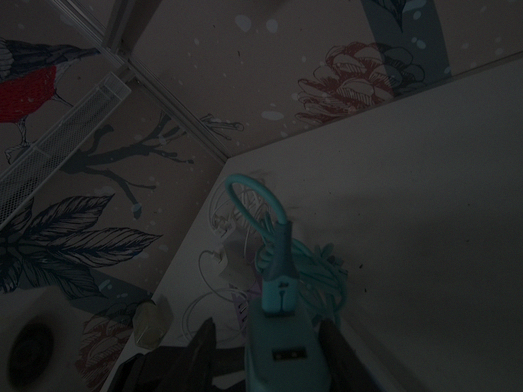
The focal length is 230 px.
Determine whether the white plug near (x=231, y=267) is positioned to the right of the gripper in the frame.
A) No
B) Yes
A) No
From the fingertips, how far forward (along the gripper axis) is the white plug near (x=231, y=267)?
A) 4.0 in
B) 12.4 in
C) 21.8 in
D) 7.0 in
D) 7.0 in
